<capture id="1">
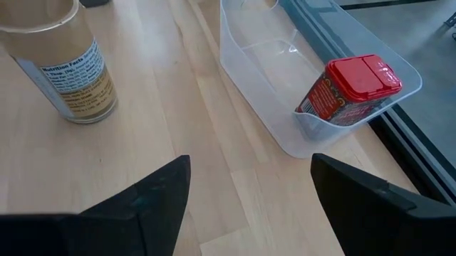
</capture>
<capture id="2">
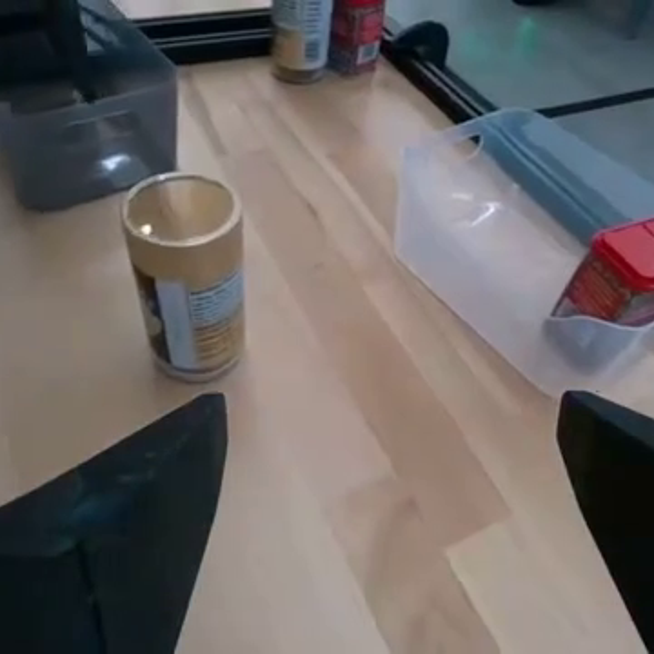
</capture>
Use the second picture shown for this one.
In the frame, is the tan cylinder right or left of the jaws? left
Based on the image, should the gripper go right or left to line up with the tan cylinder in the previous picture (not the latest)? left
